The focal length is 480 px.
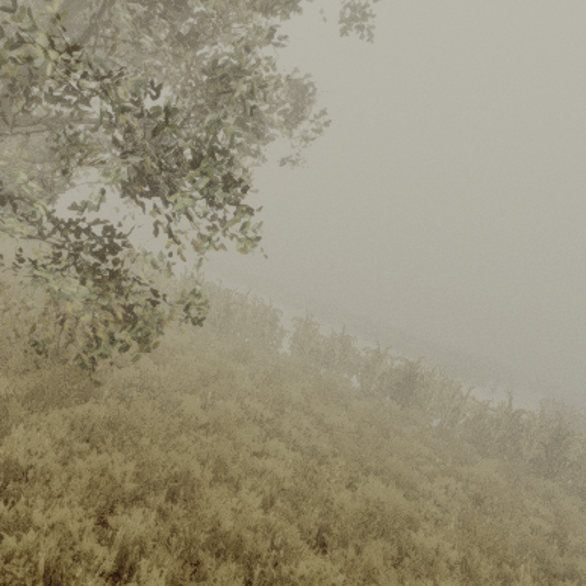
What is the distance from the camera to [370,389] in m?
16.8

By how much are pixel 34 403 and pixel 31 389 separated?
21 cm

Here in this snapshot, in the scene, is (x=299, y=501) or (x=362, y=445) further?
(x=362, y=445)

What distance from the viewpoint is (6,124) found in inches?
211

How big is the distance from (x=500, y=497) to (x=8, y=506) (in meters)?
9.22

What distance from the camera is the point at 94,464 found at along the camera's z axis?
5.18 m

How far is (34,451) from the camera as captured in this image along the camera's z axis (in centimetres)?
537

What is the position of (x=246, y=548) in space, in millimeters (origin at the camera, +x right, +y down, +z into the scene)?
(-528, 2538, 5357)

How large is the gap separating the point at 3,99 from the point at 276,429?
726 cm

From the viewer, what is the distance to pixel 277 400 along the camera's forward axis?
460 inches

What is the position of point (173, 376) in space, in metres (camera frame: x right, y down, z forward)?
(-2.37, 1.55, 9.50)

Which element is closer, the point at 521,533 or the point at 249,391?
the point at 521,533

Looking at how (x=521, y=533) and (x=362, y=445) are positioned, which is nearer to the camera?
(x=521, y=533)

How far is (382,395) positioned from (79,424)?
38.4 feet

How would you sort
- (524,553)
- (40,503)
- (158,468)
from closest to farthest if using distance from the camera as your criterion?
(40,503) < (158,468) < (524,553)

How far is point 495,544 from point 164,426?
215 inches

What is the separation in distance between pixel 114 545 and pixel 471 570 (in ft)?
14.4

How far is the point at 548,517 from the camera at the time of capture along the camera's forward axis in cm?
1174

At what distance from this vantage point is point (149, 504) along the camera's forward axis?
5.71 metres

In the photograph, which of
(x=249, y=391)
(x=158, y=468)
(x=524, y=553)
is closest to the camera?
(x=158, y=468)

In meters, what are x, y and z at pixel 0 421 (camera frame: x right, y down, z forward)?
(-3.61, 1.56, 5.86)
